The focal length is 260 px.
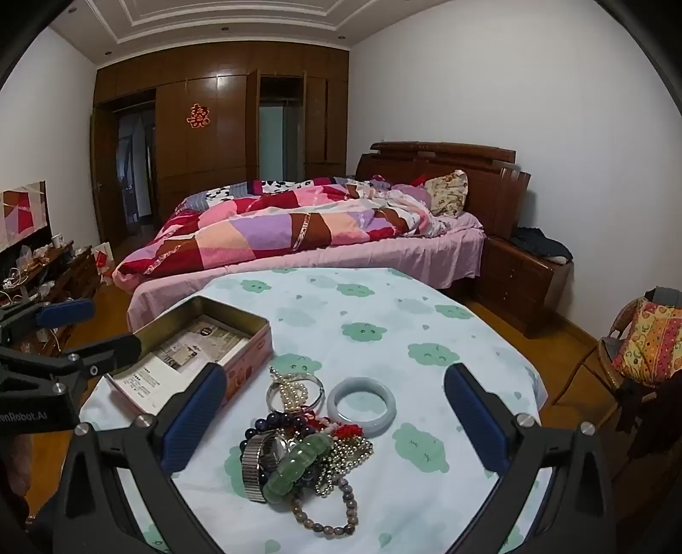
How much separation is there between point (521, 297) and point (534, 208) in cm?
67.8

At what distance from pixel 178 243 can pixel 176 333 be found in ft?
2.491

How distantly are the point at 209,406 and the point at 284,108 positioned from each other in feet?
14.768

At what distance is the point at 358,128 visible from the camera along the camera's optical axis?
10.047 ft

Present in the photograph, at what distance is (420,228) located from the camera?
134.4cm

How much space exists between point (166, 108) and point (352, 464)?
370.0cm

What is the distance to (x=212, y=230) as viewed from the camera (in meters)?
0.989

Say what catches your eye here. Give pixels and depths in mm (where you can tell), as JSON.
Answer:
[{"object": "nightstand", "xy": [524, 276], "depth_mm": 1216}, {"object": "pale jade bangle", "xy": [362, 405]}, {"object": "cluttered low cabinet", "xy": [47, 272]}, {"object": "pearl string", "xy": [294, 390]}, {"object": "green bead bracelet", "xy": [299, 465]}, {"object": "bed", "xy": [320, 229], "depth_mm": 1135}]

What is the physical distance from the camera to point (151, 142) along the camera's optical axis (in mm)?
3211

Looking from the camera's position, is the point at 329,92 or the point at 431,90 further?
the point at 329,92

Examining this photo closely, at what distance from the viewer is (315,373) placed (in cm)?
31.2

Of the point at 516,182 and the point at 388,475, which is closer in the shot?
the point at 388,475

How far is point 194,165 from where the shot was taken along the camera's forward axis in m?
2.664

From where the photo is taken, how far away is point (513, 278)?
129.7cm

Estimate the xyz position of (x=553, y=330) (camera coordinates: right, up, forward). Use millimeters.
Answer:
(1497, -271, 1289)

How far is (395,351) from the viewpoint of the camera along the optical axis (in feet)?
1.130

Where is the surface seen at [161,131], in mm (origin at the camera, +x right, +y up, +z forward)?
(-2111, 1966, 2237)

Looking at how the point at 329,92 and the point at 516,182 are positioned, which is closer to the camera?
the point at 516,182
